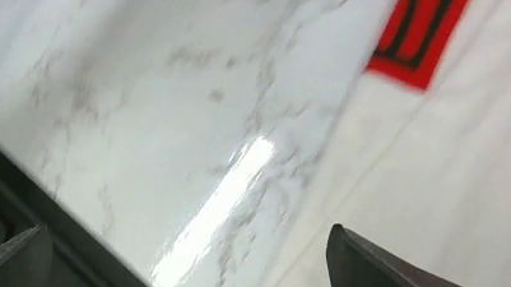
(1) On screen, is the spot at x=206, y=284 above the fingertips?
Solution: no
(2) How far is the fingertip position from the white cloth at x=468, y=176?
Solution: 9.0 inches
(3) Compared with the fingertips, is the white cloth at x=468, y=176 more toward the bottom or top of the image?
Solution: top
